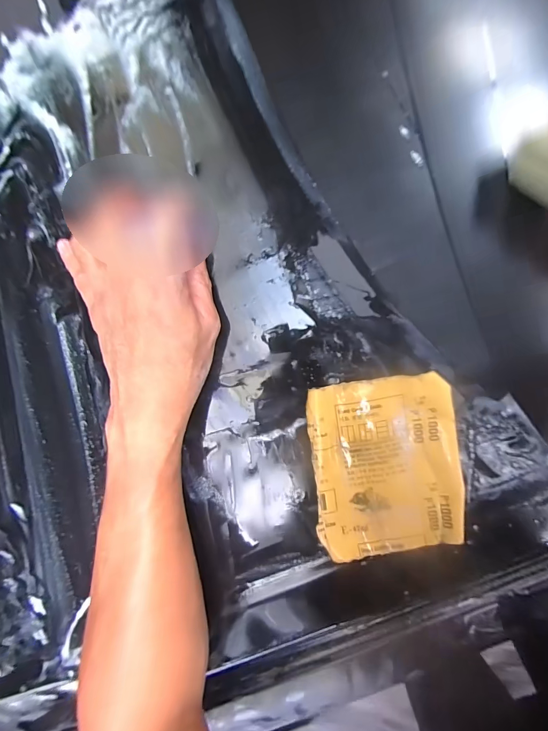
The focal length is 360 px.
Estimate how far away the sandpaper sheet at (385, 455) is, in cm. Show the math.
Edge pixels: (368, 379), (392, 553)
Real size ≈ 13.8 cm
Size in pixels = √((392 − 368)² + (553 − 379)²) = 176 px
Depth = focal length × real size ÷ size in pixels = 360 × 13.8 ÷ 176 = 28.2 cm
